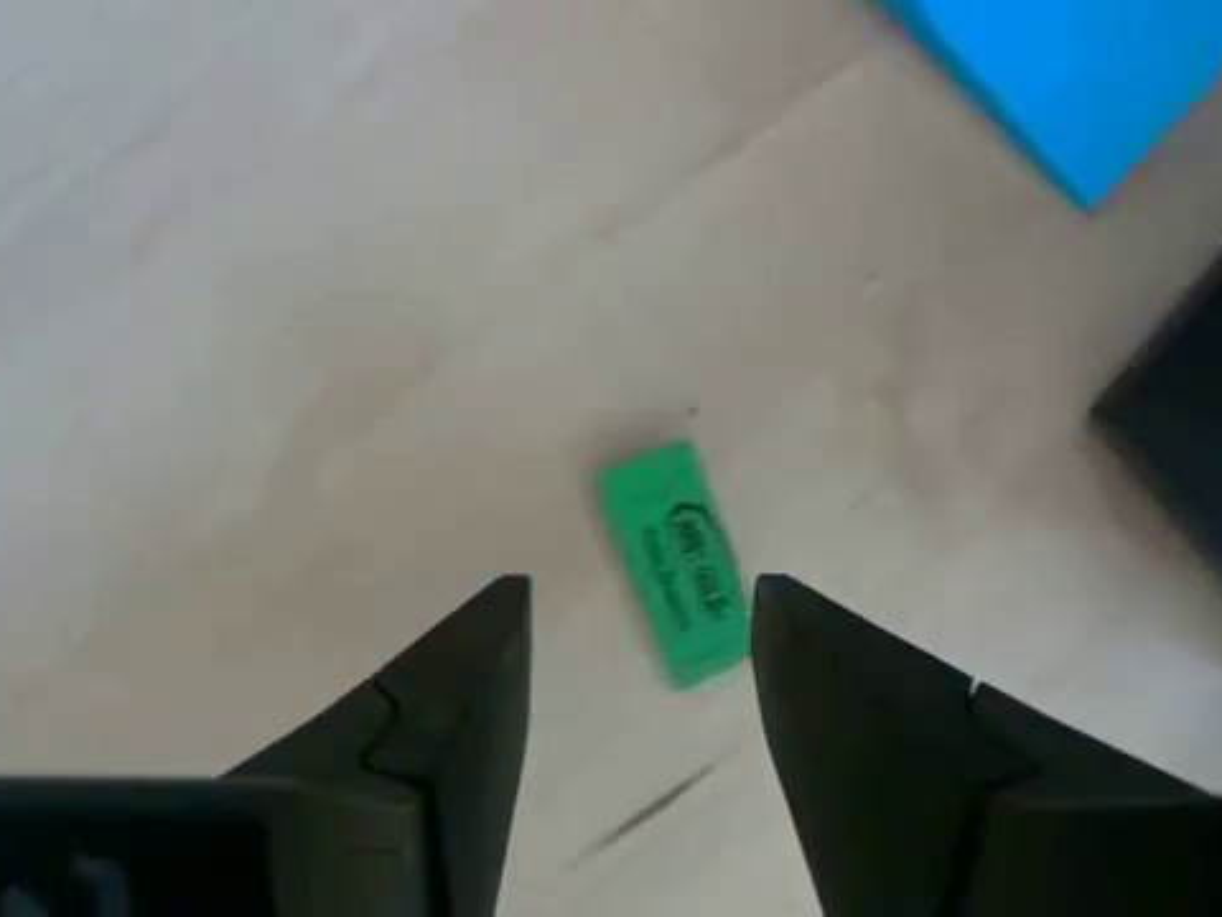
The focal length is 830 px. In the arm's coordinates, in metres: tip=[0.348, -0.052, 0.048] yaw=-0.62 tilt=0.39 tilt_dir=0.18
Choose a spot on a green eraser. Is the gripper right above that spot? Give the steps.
Green eraser: pixel (678, 564)
Where the gripper would land: (523, 548)
Offset right in the image ≈ 0.029 m
Offset up in the image ≈ -0.003 m
Image right, in the arm's axes = (cos(yaw), sin(yaw)) = (cos(-0.62), sin(-0.62)) = (0.814, -0.581)
Image up, in the arm's axes = (-sin(yaw), cos(yaw)) = (0.581, 0.814)
Move = offset right × image right + offset up × image up = 0.029 × (0.814, -0.581) + (-0.003) × (0.581, 0.814) = (0.022, -0.019) m
Goal = tip + move = (0.348, -0.052) + (0.022, -0.019) = (0.370, -0.071) m
Distance to move = √(0.022² + (-0.019)²) = 0.029 m
Lined up (within 0.02 m)? 0.029 ≥ 0.02, so no
